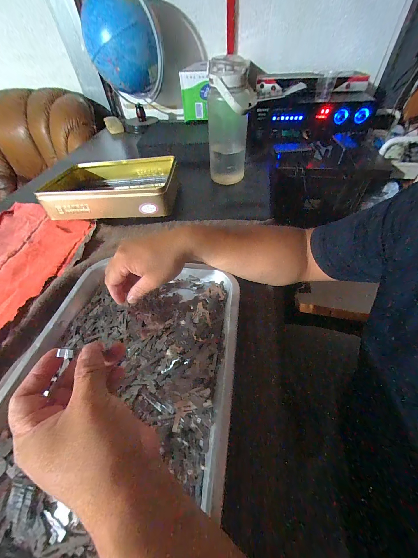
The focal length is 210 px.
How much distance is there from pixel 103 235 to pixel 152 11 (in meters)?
0.83

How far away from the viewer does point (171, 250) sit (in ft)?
0.93

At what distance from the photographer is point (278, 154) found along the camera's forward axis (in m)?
0.73

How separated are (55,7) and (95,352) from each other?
1.52 m

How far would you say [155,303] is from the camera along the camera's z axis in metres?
0.35

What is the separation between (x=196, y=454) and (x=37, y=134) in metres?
1.49

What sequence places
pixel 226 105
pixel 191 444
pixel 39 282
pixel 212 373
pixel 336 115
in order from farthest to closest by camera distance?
pixel 336 115 > pixel 226 105 > pixel 39 282 > pixel 212 373 > pixel 191 444

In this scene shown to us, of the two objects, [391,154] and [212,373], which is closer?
[212,373]

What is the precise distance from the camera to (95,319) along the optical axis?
1.084ft

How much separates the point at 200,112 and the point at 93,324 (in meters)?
0.90

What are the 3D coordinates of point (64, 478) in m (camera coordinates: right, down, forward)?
(-0.092, 0.128, 0.133)

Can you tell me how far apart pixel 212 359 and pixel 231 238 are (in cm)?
17.6

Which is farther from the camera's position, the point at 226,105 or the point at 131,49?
the point at 131,49

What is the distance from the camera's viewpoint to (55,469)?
13.4cm

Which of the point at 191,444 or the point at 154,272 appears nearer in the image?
the point at 191,444

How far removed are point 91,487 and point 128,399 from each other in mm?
128

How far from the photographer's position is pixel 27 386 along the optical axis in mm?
176

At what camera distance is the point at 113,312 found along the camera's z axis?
340 millimetres

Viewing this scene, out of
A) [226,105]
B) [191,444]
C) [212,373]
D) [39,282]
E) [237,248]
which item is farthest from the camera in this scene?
[226,105]

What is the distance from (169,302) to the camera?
1.163 feet

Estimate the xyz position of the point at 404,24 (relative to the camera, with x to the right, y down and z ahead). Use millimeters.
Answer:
(731, -943, 812)

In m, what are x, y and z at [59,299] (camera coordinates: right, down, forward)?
(-0.252, 0.038, 0.364)

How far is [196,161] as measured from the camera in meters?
0.76
